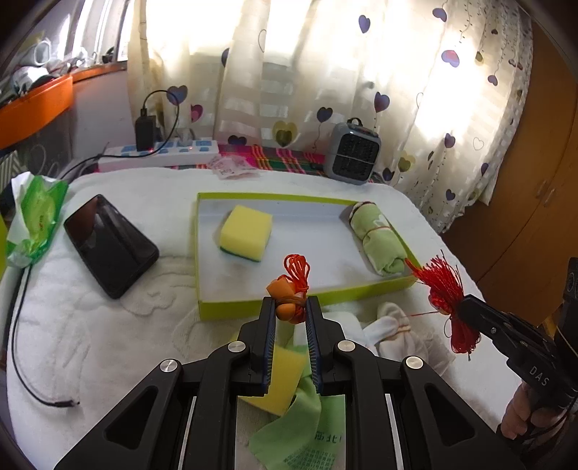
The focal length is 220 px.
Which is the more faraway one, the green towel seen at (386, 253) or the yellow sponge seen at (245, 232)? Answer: the green towel
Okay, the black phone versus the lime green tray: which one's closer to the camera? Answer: the black phone
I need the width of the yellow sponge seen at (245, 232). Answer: about 5.0 centimeters
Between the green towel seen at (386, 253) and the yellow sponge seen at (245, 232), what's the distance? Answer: about 17.5 centimeters
